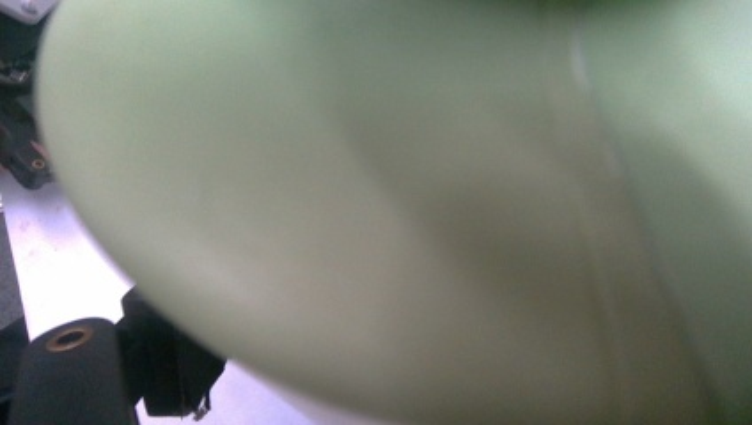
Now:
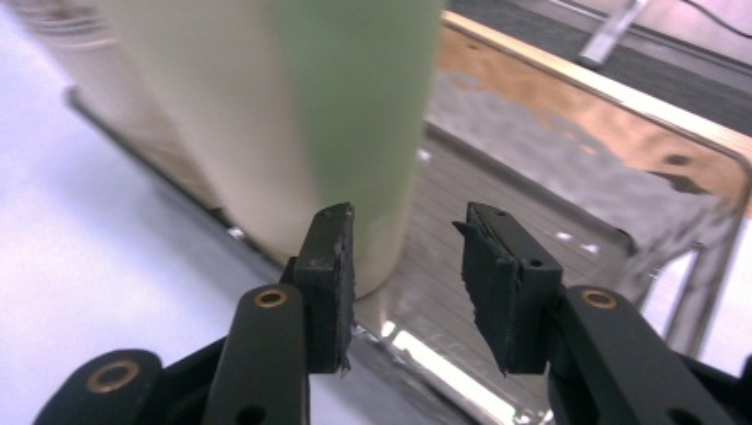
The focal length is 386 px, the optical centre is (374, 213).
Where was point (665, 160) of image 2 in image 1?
out of view
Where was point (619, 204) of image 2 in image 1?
out of view
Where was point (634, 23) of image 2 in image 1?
out of view
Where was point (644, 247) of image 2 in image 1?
out of view
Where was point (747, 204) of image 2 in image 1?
out of view
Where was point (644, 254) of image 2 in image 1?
out of view
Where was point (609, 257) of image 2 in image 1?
out of view
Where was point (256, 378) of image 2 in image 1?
on the gripper
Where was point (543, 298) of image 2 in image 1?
on the gripper
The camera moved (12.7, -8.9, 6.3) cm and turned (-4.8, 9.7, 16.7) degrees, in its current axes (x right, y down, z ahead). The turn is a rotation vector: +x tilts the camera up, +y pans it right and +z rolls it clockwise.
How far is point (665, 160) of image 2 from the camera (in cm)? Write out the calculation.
Same point in image 1: out of view, so can't triangulate
Estimated depth ~ 18.0 cm
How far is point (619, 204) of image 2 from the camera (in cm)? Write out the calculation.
Same point in image 1: out of view, so can't triangulate
Estimated depth ~ 21.1 cm
